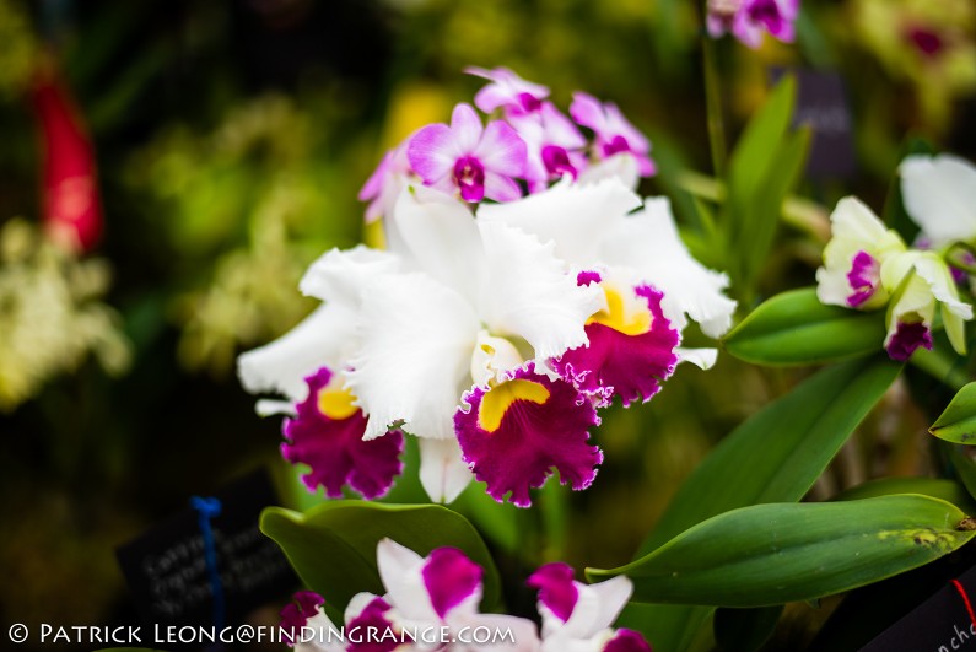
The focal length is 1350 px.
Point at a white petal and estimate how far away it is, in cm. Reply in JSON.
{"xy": [413, 355], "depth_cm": 62.6}
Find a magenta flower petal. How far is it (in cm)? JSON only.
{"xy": [527, 435], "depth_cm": 61.4}
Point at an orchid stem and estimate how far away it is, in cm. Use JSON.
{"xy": [713, 106], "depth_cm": 82.7}
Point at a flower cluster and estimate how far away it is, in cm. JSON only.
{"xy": [490, 310], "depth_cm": 64.5}
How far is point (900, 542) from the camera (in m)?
0.588
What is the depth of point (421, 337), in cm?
63.1
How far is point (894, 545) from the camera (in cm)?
58.7
